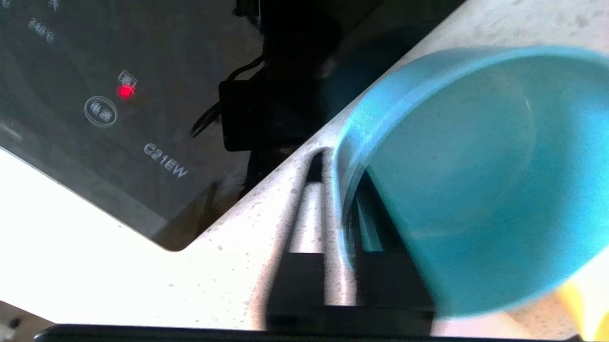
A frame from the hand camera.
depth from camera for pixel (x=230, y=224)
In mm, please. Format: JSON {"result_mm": 170}
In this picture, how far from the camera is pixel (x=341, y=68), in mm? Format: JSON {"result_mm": 134}
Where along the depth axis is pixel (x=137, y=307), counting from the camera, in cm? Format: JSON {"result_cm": 19.0}
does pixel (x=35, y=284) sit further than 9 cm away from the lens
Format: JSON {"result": true}
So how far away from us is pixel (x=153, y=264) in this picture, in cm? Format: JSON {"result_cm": 17.6}
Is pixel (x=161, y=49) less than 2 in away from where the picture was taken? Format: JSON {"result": false}
